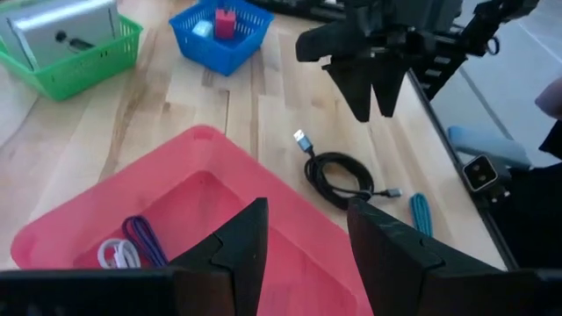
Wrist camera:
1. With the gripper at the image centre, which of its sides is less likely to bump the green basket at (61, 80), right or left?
right
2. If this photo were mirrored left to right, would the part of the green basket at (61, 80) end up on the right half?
yes
